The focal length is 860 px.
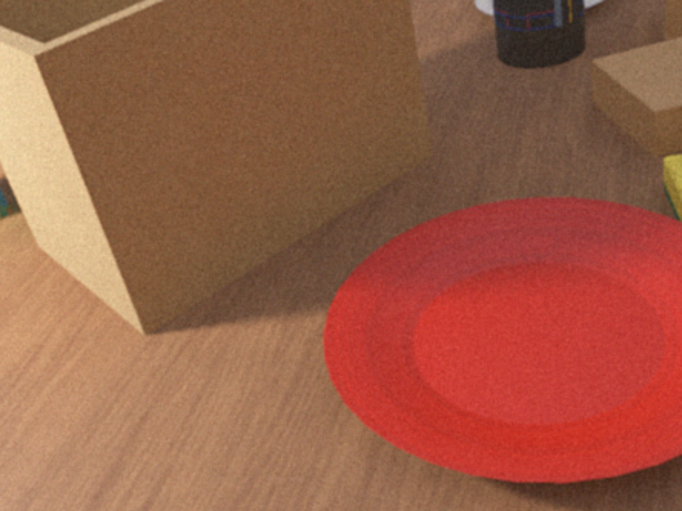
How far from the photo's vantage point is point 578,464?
442 mm

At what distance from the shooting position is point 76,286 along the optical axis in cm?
69.3

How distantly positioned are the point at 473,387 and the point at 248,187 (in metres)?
0.229

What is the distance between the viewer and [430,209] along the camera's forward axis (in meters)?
0.690

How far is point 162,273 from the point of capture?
0.613 m

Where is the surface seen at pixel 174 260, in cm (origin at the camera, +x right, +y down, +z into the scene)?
(-12.0, 0.3, 61.6)

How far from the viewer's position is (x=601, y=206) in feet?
2.015

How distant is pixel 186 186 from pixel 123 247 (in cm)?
6.2

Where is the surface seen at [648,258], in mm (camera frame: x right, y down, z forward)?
(200, 2, 574)

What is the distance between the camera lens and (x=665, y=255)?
0.569 metres

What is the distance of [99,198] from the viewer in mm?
559

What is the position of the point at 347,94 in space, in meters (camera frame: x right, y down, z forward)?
(0.005, -0.126, 0.671)

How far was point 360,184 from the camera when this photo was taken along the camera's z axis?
2.341 ft

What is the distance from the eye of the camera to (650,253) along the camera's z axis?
0.576 metres

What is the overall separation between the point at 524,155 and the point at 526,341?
237 mm
